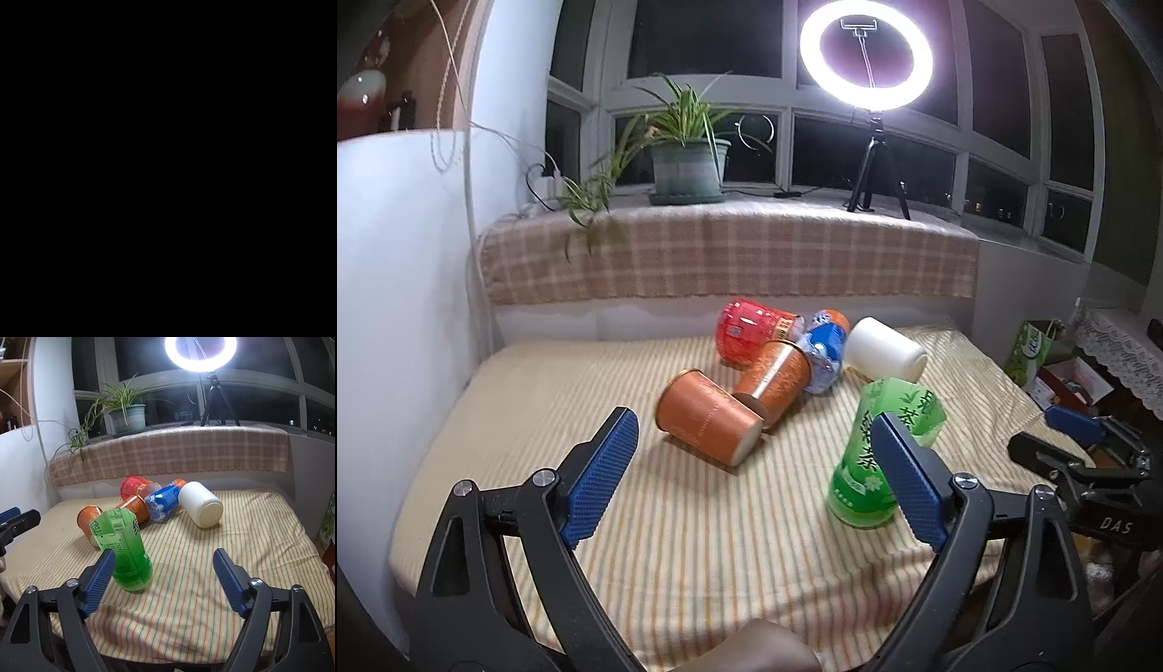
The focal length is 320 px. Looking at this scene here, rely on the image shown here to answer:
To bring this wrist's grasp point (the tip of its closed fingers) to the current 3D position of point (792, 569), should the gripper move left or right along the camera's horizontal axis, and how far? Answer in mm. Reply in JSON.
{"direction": "right", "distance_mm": 31}

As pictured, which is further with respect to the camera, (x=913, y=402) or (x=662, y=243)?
(x=662, y=243)

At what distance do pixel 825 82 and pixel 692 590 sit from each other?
72.2cm

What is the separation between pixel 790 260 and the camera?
475mm

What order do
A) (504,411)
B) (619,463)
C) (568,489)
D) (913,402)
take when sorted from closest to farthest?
(568,489) → (619,463) → (913,402) → (504,411)

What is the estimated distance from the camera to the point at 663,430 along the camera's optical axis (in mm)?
289

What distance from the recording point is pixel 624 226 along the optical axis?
422 mm

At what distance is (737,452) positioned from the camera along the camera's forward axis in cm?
25.9

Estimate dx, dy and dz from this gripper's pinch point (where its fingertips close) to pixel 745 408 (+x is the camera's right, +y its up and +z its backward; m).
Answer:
(-0.004, -0.038, -0.152)

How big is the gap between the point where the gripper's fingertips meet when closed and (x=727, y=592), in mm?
156

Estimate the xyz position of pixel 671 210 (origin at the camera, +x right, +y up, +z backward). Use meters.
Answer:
(-0.115, 0.171, -0.433)

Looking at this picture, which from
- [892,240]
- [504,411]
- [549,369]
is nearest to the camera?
[504,411]

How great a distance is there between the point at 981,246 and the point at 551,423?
78.1 cm

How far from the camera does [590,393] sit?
1.172 ft

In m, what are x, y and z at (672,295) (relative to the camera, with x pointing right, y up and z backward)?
(-0.118, 0.049, -0.476)

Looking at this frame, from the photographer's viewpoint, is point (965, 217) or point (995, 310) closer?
point (995, 310)

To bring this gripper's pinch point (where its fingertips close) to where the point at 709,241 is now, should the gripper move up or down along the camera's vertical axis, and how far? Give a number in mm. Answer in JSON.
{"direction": "up", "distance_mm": 159}

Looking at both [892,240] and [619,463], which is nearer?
[619,463]

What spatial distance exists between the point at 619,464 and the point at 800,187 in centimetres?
123.2

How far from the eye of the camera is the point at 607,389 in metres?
0.367

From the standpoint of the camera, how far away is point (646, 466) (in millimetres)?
269

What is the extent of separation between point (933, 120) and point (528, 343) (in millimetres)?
1638

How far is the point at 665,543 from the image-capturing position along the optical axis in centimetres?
20.0

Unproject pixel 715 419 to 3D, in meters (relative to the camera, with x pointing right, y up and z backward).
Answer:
(-0.030, -0.078, -0.262)

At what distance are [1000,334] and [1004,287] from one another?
0.142 metres

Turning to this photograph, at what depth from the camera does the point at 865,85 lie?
1.435ft

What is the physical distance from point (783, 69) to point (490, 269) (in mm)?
1139
